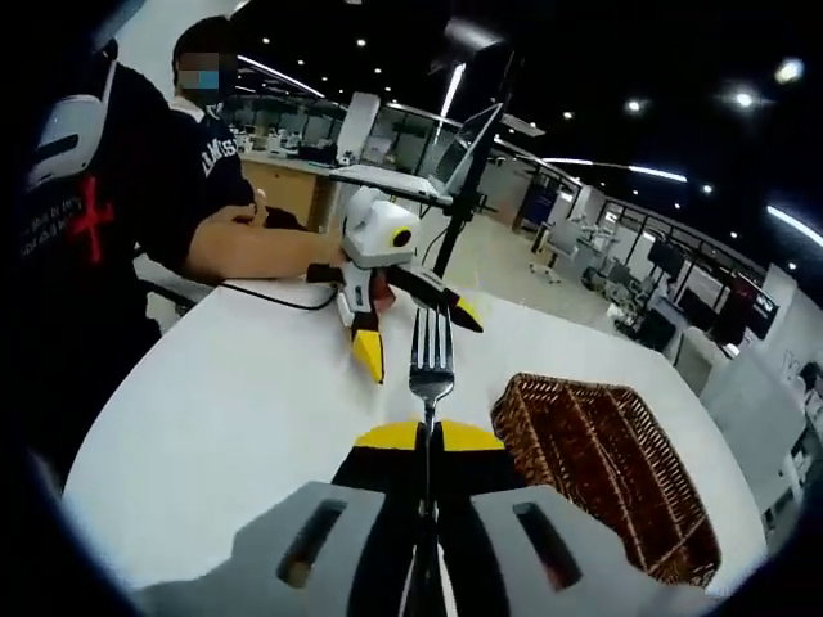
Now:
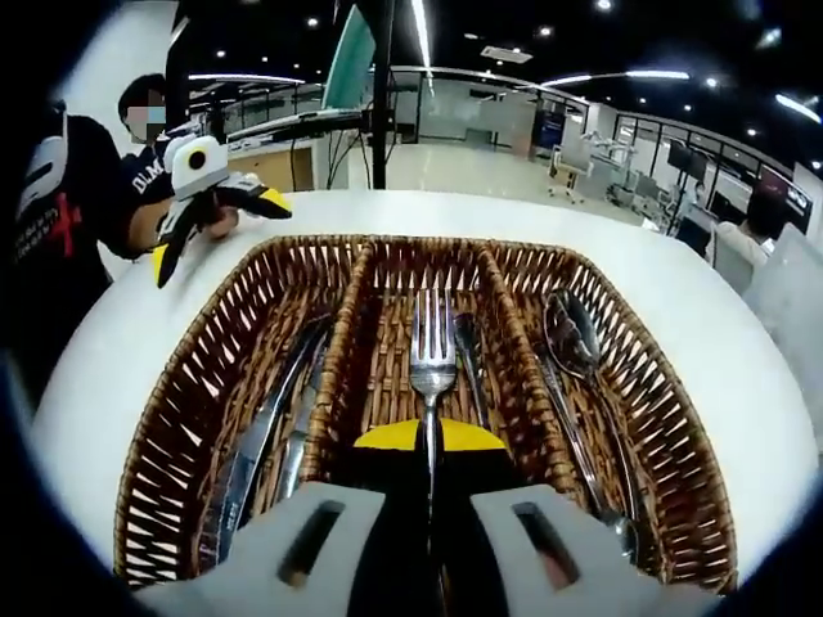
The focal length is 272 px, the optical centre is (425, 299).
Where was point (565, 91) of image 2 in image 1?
[563, 170]
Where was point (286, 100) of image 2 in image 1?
[300, 109]
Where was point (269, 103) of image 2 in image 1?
[284, 106]
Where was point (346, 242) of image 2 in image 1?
[556, 383]
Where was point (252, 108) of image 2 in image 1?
[266, 106]
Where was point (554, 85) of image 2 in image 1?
[555, 162]
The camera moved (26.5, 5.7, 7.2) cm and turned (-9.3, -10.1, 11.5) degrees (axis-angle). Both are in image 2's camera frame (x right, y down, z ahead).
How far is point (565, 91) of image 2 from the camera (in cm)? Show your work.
Same point in image 1: (563, 170)
Lens distortion: too large to triangulate
Estimated depth ≈ 385.9 cm
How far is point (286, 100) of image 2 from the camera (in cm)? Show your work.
Same point in image 1: (300, 109)
Lens distortion: too large to triangulate
Estimated depth ≈ 419.8 cm
